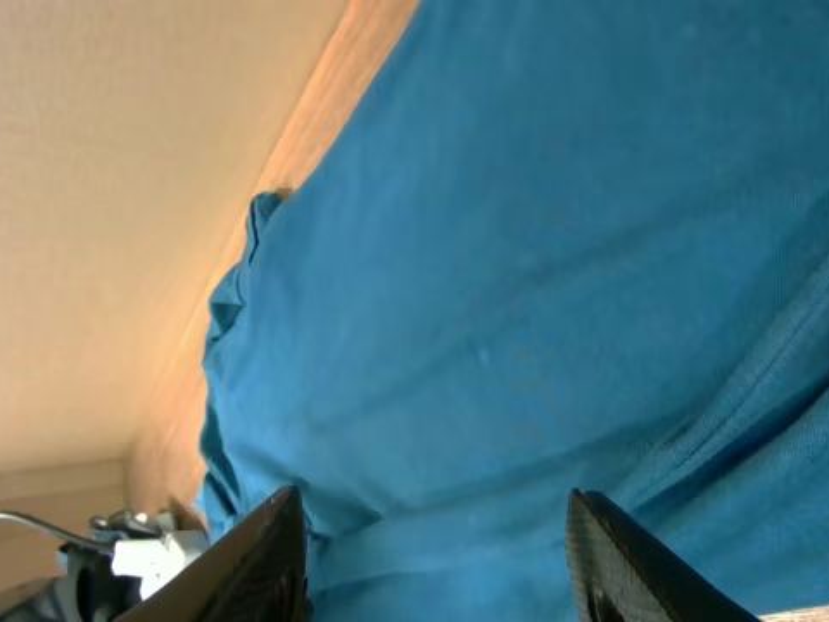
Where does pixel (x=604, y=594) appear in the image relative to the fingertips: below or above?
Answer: below
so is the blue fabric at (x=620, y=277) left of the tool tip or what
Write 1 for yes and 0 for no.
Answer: 0
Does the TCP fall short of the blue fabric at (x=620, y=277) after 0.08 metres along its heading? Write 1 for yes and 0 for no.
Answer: 1
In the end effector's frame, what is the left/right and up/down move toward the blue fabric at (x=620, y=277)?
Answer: right 0.076 metres, then down 0.020 metres
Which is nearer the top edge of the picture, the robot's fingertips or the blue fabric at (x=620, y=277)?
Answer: the blue fabric at (x=620, y=277)
